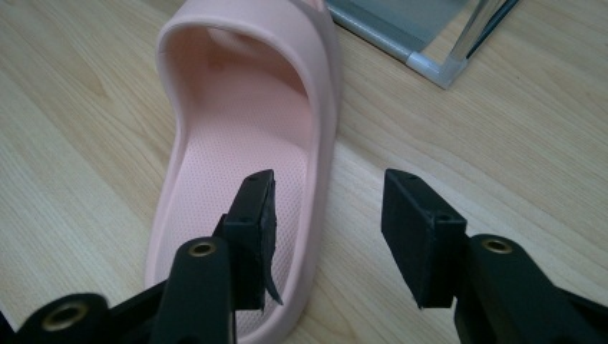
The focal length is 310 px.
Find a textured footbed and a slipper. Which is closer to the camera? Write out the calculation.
Textured footbed: pixel (245, 108), depth: about 19.8 cm
Slipper: pixel (247, 60), depth: about 22.1 cm
Compare the depths: 19.8 < 22.1
Closer to the camera: textured footbed
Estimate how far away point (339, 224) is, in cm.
18.8
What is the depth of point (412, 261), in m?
0.081
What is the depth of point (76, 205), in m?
0.195
